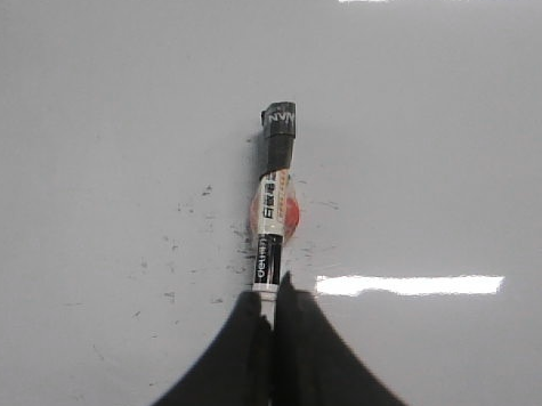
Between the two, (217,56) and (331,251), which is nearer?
(331,251)

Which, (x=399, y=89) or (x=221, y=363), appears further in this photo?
(x=399, y=89)

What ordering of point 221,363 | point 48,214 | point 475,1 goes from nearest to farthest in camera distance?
1. point 221,363
2. point 48,214
3. point 475,1

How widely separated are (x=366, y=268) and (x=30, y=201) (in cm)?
20.8

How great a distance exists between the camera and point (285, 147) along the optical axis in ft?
1.058

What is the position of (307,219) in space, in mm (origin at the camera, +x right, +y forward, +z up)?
(22, 341, -10)

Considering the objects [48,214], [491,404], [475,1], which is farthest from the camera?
[475,1]

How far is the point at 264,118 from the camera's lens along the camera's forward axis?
1.086 ft

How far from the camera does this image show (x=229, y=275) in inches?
13.14

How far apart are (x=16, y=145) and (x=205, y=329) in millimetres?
165

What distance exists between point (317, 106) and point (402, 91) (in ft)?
0.181

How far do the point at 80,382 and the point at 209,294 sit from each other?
3.42 inches

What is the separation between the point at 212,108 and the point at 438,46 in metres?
0.152

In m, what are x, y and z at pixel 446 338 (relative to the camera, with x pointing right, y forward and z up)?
(0.102, 0.325, -0.078)

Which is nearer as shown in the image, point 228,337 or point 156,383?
point 228,337

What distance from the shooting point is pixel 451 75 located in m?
0.360

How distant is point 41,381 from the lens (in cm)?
32.2

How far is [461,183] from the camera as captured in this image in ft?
1.132

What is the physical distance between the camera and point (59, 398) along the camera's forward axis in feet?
1.049

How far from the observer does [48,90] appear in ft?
1.184

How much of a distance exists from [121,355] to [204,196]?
10.4 cm

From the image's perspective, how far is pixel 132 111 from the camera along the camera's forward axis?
0.357 meters

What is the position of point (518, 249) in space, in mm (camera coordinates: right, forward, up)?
(149, 336, -28)
